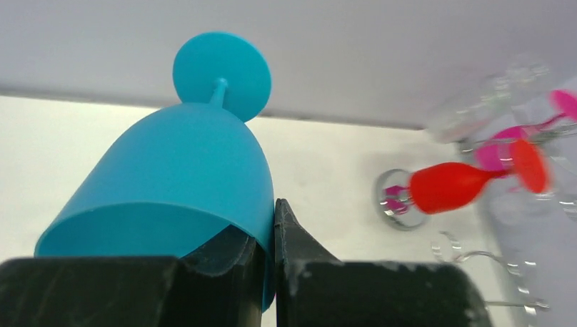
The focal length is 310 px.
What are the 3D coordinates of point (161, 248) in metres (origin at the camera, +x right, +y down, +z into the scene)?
(-0.059, 0.039, 0.140)

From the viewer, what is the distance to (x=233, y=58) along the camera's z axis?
0.22 metres

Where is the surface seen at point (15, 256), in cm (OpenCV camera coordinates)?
(-41.4, 14.1, 45.2)

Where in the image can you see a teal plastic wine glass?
(181, 172)

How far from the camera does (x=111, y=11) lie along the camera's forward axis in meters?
0.41

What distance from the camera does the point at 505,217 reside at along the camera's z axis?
0.81 m

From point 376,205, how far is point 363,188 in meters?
0.05

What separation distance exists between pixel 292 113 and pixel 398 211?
1.079 feet

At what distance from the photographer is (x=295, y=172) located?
2.202 feet

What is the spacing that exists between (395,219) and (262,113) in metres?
0.38

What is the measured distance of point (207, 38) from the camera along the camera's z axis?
21.6 cm

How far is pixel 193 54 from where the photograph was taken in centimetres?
21.9

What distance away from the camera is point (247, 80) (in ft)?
0.74

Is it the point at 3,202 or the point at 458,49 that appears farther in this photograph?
the point at 458,49

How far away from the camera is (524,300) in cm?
74.2

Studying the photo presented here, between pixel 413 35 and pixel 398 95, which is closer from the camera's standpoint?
pixel 413 35

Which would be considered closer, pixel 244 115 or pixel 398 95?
pixel 244 115

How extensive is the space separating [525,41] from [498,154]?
0.30 metres
